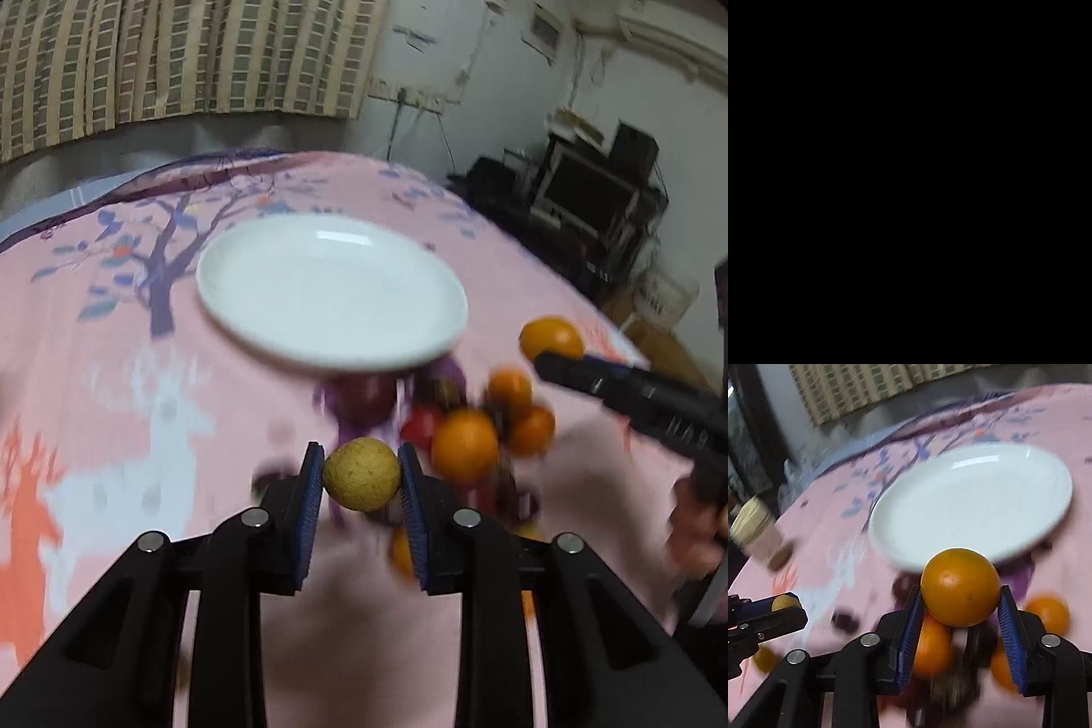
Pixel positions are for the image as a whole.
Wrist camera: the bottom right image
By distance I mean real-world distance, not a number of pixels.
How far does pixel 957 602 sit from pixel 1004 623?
2.2 centimetres

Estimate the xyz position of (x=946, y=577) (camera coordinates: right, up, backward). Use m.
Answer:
(0.015, -0.014, -0.107)

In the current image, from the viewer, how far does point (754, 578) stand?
0.448 meters

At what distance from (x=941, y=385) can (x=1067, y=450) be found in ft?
2.996

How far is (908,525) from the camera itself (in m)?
0.337

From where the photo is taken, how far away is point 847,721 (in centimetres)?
5.0

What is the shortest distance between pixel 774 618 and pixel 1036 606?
183 millimetres

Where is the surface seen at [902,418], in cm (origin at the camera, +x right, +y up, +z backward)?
(-6.3, 65.2, -118.6)

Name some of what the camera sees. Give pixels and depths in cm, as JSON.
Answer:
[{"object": "pale lid", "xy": [754, 525], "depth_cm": 37.6}, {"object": "tan fruit", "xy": [781, 601], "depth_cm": 18.0}, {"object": "white plate", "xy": [972, 504], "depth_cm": 31.7}]

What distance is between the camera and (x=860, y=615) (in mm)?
270

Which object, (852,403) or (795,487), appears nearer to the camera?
(852,403)

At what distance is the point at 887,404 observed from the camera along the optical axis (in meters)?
1.155

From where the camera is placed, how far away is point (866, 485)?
51.4 centimetres

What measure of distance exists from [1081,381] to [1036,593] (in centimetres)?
111.3

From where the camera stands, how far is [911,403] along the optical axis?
1.116 meters

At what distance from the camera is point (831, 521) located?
0.465m

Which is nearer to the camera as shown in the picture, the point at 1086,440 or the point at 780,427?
the point at 1086,440

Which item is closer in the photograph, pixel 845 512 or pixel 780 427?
pixel 845 512
